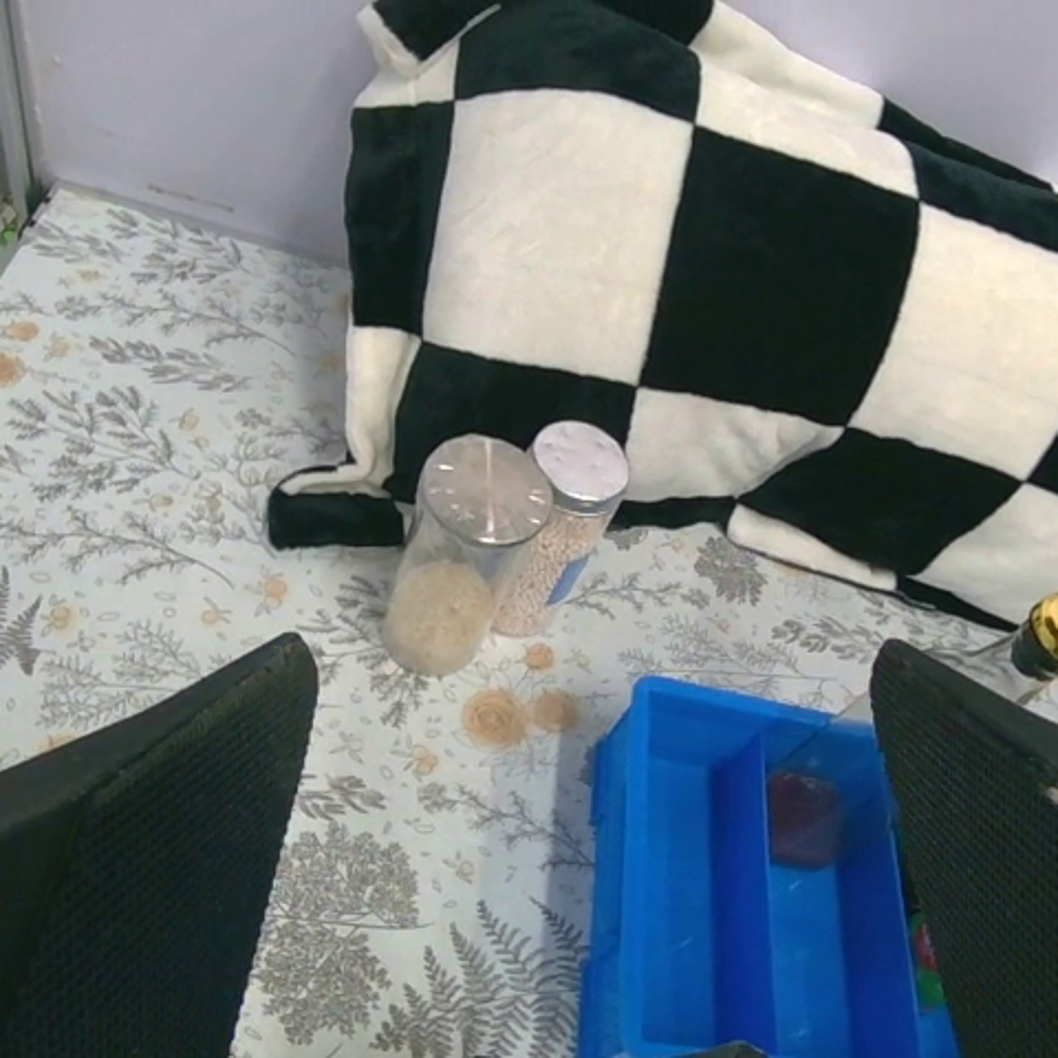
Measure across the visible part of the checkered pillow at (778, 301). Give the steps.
True size ≈ 34.9 cm
Edges: (752, 548), (805, 59)
Apparent size = √((805 − 752)² + (548 − 59)²) = 492 px
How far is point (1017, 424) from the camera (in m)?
0.640
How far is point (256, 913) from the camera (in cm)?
12.4
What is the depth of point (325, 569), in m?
0.601
